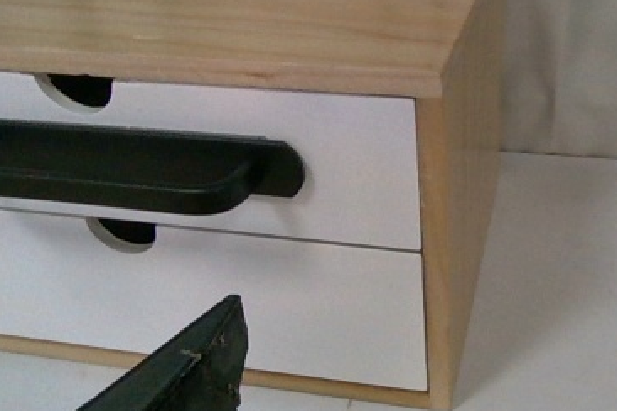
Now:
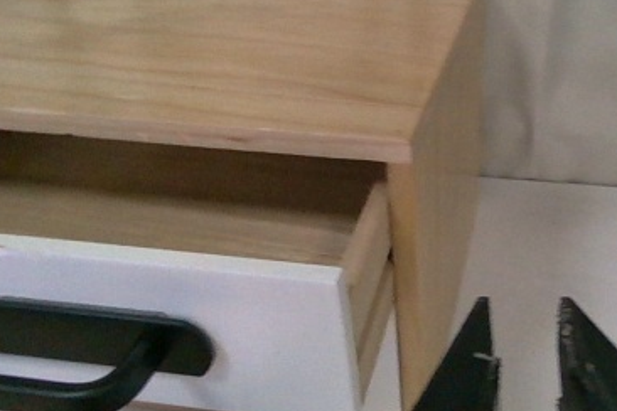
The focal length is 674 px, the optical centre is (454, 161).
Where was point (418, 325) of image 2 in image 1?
[446, 277]
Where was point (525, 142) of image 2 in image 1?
[546, 114]
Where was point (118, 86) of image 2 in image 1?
[135, 29]
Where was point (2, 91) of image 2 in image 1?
[15, 34]
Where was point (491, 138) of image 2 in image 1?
[511, 110]
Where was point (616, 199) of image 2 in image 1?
out of view
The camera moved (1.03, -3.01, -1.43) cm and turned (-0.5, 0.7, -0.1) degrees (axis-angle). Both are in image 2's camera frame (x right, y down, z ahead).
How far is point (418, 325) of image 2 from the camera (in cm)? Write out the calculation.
In image 1: (446, 277)
Lens distortion: small
With the camera's turn undone = (446, 277) rotated by (0.5, -0.7, 0.1) degrees = (438, 271)
Parallax in y = 271 - 325 = -54 px
Pixels from centre = 271 - 161 = 110 px
Depth = (focal length * move down - pixels from centre * move ahead) / parallax = (674 * (-3.01) - 110 * (-1.43)) / (-54) = (-2028.74 - (-157.3)) / (-54) = -1871.44 / (-54) = 34.7 cm
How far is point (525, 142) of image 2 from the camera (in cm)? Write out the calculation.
In image 1: (546, 114)
Lens distortion: small
With the camera's turn undone = (546, 114) rotated by (0.5, -0.7, 0.1) degrees = (538, 108)
Parallax in y = 108 - 142 = -34 px
Pixels from centre = 108 - 161 = -53 px
Depth = (focal length * move down - pixels from centre * move ahead) / parallax = (674 * (-3.01) - (-53) * (-1.43)) / (-34) = (-2028.74 - 75.79) / (-34) = -2104.53 / (-34) = 61.9 cm
